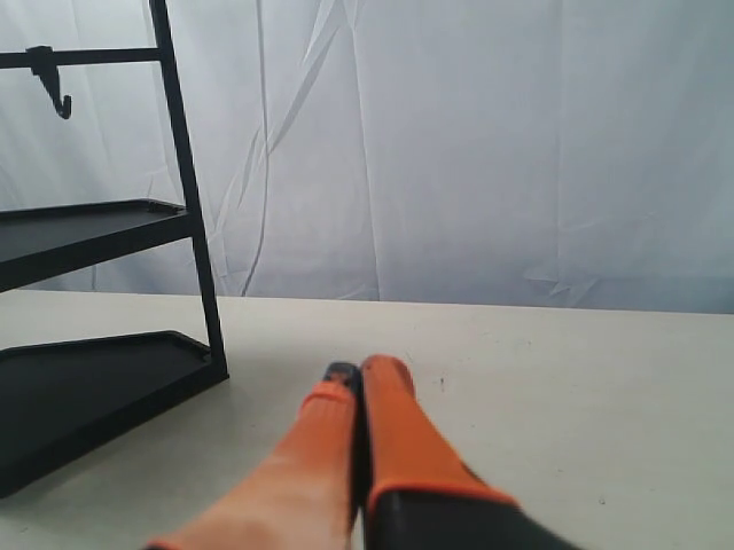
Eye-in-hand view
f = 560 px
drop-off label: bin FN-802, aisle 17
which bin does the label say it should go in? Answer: bin FN-802
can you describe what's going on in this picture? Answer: an orange and black gripper points out over a pale, mostly bare tabletop. on the left is a black stand with two shelves and a hook on its top bar. a whitish, wrinkled sheet hangs across the background.
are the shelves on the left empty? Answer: yes, they look empty
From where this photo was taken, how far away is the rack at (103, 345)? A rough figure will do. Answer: Roughly 612 millimetres
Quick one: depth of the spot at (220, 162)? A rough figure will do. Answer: Roughly 751 millimetres
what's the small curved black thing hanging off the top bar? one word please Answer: hook
